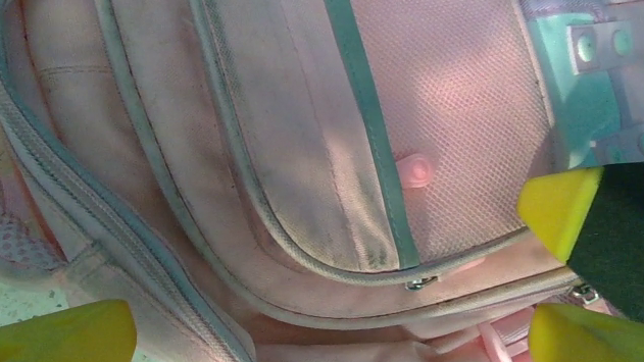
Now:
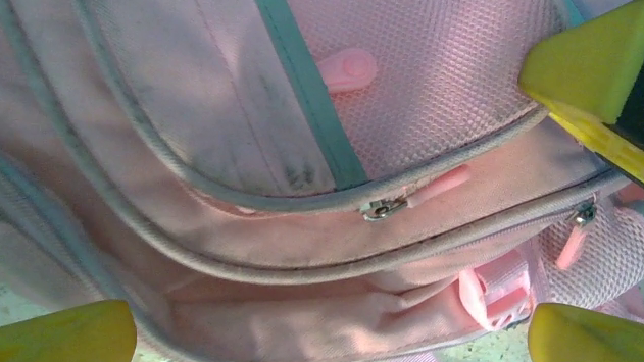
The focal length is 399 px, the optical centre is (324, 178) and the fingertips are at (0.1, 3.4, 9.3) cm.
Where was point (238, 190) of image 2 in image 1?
[329, 265]
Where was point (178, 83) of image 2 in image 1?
[291, 168]
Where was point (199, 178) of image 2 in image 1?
[302, 254]
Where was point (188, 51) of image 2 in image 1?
[301, 140]
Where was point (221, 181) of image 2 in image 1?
[319, 257]
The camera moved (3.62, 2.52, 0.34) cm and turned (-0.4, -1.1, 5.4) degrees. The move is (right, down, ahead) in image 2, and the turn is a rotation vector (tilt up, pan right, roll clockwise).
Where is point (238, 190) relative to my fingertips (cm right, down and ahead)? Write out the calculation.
Match in image 1: (329, 265)
Lens distortion: small
Corrected for the turn = (329, 265) rotated by (0.4, 1.1, -5.4) degrees = (345, 261)
Shift in x = 345 - 238 = 107 px
Pixels from centre = 345 - 324 = 21 px
Depth = (focal length · move right - pixels from centre · move ahead) / shift = (399 · 3.62 - 21 · 0.34) / 107 = (1444.38 - 7.14) / 107 = 1437.24 / 107 = 13.4 cm
Right of the camera = (x - centre x) · depth / focal length = (238 - 324) · 13.4 / 399 = -2.9 cm
Down from the camera = (y - centre y) · depth / focal length = (190 - 178) · 13.4 / 399 = 0.4 cm
From the fingertips = (right, down, depth) - fingertips = (-2.9, 0.4, 13.4) - (0.1, 3.4, 9.3) = (-3.0, -3.0, 4.1) cm
Between the fingers? no
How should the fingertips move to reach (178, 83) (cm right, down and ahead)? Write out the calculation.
Match in image 1: (291, 168)
Lens distortion: small
Corrected for the turn = (291, 168) rotated by (0.4, 1.1, -5.4) degrees = (298, 168)
Shift in x = 298 - 178 = 120 px
Pixels from centre = 298 - 324 = -26 px
Depth = (focal length · move right - pixels from centre · move ahead) / shift = (399 · 3.62 - (-26) · 0.34) / 120 = (1444.38 - (-8.84)) / 120 = 1453.22 / 120 = 12.1 cm
Right of the camera = (x - centre x) · depth / focal length = (178 - 324) · 12.1 / 399 = -4.4 cm
Down from the camera = (y - centre y) · depth / focal length = (83 - 178) · 12.1 / 399 = -2.9 cm
From the fingertips = (right, down, depth) - fingertips = (-4.4, -2.9, 12.1) - (0.1, 3.4, 9.3) = (-4.5, -6.3, 2.8) cm
Between the fingers? no
